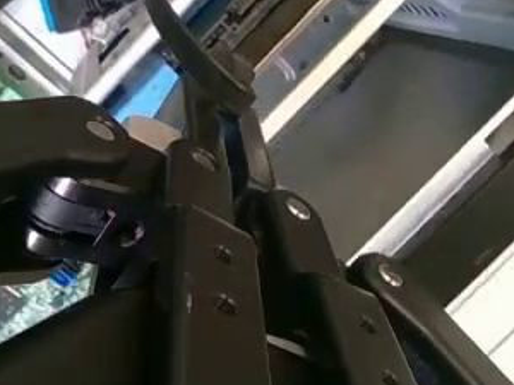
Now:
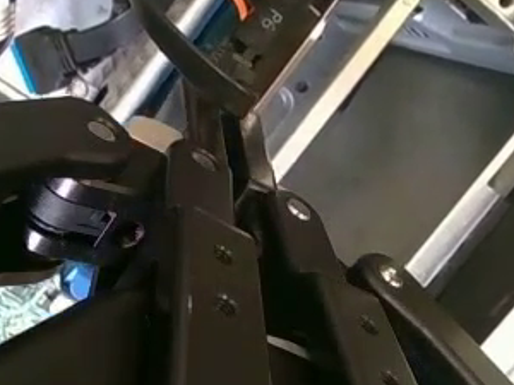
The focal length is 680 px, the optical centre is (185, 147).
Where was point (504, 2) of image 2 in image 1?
out of view
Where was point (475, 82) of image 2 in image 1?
[477, 61]
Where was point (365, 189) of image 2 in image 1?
[360, 158]
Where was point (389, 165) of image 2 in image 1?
[386, 136]
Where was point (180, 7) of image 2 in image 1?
out of view
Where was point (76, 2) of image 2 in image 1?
out of view
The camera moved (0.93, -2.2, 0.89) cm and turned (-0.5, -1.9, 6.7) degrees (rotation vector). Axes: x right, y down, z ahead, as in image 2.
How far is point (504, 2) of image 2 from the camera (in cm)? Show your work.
Same point in image 1: out of view, so can't triangulate
Estimated depth ≈ 16.7 cm
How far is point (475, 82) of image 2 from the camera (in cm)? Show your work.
Same point in image 1: (477, 61)
Lens distortion: small
With the camera's turn undone = (477, 61) rotated by (0.5, 1.9, -6.7) degrees = (492, 18)
Parallax in y = 18 - 82 = -64 px
Pixels from centre = 18 - 147 = -129 px
Depth = (focal length × move down - pixels from centre × move ahead) / parallax = (680 × (-2.2) - (-129) × 0.89) / (-64) = (-1496 - (-114.81)) / (-64) = -1381.19 / (-64) = 21.6 cm
